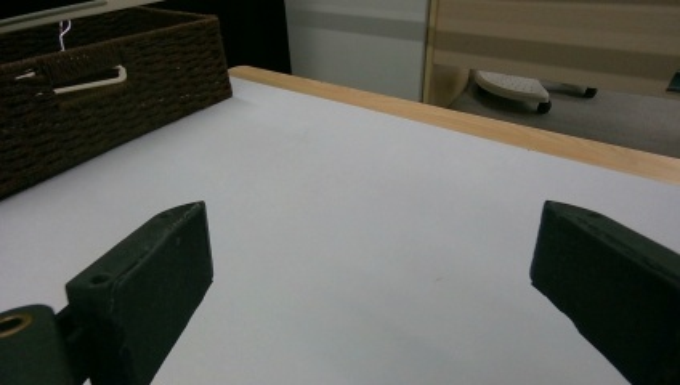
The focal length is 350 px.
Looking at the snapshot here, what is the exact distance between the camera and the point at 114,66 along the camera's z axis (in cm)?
41.3

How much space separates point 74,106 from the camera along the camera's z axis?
39.4cm

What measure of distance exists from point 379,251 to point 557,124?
170.8cm

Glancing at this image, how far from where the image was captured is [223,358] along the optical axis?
221 mm

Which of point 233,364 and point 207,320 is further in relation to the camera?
point 207,320

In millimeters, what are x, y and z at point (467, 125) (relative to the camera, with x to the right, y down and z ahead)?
(177, -91, 479)

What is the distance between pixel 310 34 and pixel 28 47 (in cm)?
128.3

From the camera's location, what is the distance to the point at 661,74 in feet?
3.505

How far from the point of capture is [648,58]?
106.3 centimetres

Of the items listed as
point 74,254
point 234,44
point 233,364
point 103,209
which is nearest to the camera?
point 233,364

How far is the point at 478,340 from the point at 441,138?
0.842ft

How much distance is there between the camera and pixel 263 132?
1.518 feet

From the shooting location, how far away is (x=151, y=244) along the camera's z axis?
0.070m

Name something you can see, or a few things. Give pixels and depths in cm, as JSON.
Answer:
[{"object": "basket", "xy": [121, 55], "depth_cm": 41.3}]

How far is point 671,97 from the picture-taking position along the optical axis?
3.564ft

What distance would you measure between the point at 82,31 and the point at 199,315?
23.20 inches

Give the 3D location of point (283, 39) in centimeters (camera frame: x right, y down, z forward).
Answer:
(-25.1, -68.3, 155.3)

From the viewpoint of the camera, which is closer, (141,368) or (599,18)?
(141,368)
